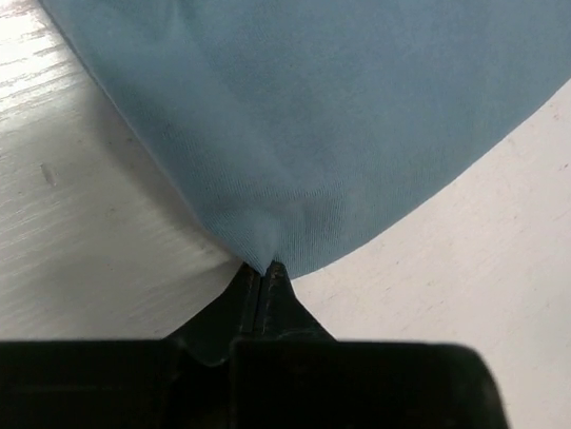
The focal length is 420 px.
**Question:** What distance is pixel 533,314 from the camera at?
Options: 25 cm | 17 cm
**Answer:** 25 cm

**Question:** What distance is pixel 406,394 from the camera at?
Options: 2 cm | 1 cm | 3 cm
**Answer:** 3 cm

**Question:** What distance is pixel 165,101 from the camera at?
Options: 12 cm | 1 cm | 3 cm | 6 cm
**Answer:** 12 cm

**Question:** What distance is pixel 391,189 from the camera at?
Options: 10 cm | 28 cm | 16 cm
**Answer:** 16 cm

